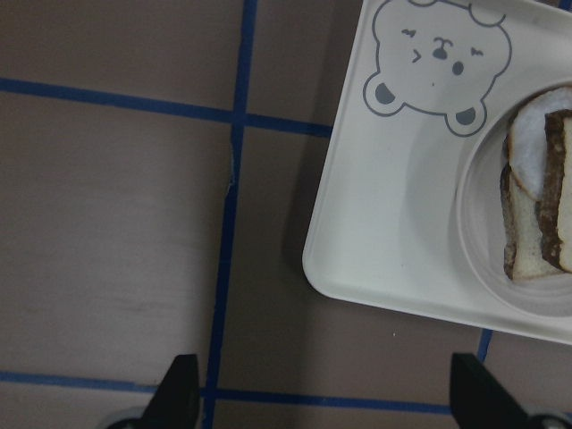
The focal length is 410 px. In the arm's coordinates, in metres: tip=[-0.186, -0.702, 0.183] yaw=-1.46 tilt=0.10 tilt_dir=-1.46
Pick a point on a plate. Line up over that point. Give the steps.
Plate: at (542, 297)
Going straight down, the gripper lands at: (281, 259)
Error right in the image: about 0.237 m
Error up in the image: about -0.044 m
Image right, in the arm's axes = (cos(yaw), sin(yaw)) = (cos(-1.46), sin(-1.46)) = (0.111, -0.994)
Image up, in the arm's axes = (-sin(yaw), cos(yaw)) = (0.994, 0.111)
Move = error right * image right + error up * image up = 0.237 * (0.111, -0.994) + (-0.044) * (0.994, 0.111) = (-0.017, -0.240) m
Target = tip + move = (-0.186, -0.702) + (-0.017, -0.240) = (-0.203, -0.942) m
Distance to move = sqrt((-0.017)^2 + (-0.240)^2) = 0.241 m
Already lined up (within 0.02 m)? 0.241 >= 0.02, so no
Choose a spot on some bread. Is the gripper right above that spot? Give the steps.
Bread: at (555, 214)
Going straight down, the gripper lands at: (281, 259)
Error right in the image: about 0.201 m
Error up in the image: about 0.038 m
Image right, in the arm's axes = (cos(yaw), sin(yaw)) = (cos(-1.46), sin(-1.46)) = (0.111, -0.994)
Image up, in the arm's axes = (-sin(yaw), cos(yaw)) = (0.994, 0.111)
Move = error right * image right + error up * image up = 0.201 * (0.111, -0.994) + 0.038 * (0.994, 0.111) = (0.060, -0.196) m
Target = tip + move = (-0.186, -0.702) + (0.060, -0.196) = (-0.126, -0.898) m
Distance to move = sqrt(0.060^2 + (-0.196)^2) = 0.205 m
Lined up (within 0.02 m)? 0.205 >= 0.02, so no
